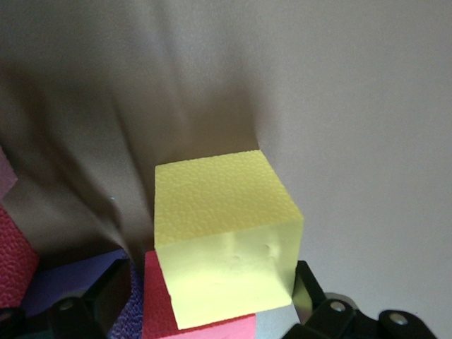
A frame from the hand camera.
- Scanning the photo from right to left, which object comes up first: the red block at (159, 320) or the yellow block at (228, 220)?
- The yellow block.
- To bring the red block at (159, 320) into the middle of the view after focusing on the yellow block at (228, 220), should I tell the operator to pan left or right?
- Left.
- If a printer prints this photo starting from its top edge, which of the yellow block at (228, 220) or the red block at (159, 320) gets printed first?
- The yellow block.
